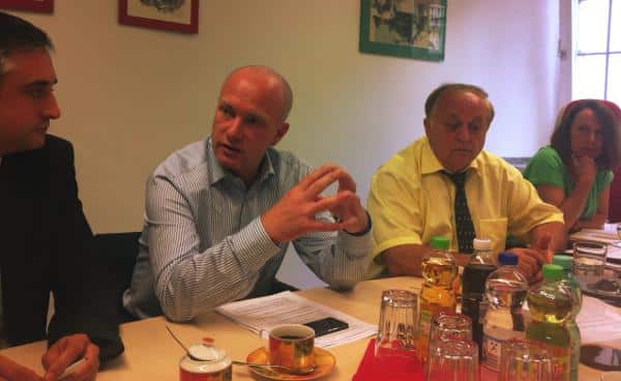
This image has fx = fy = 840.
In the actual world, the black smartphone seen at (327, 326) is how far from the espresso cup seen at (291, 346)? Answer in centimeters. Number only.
23
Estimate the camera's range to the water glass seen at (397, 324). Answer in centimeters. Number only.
146
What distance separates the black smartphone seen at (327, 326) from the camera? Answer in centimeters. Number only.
160
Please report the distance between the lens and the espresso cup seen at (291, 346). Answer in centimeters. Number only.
138
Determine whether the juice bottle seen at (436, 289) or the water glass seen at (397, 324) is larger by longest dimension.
juice bottle
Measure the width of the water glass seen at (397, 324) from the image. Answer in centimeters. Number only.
6
